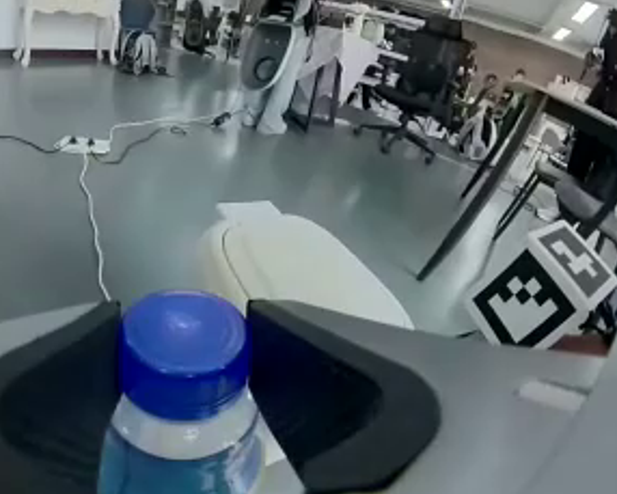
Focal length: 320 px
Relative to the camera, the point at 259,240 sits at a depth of 46 cm.
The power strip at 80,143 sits 113 cm from the camera.
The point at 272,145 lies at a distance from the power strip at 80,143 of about 115 cm.
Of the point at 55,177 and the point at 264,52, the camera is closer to the point at 55,177.
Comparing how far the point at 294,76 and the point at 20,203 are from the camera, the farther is the point at 294,76.
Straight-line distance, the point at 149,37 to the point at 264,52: 164 cm.
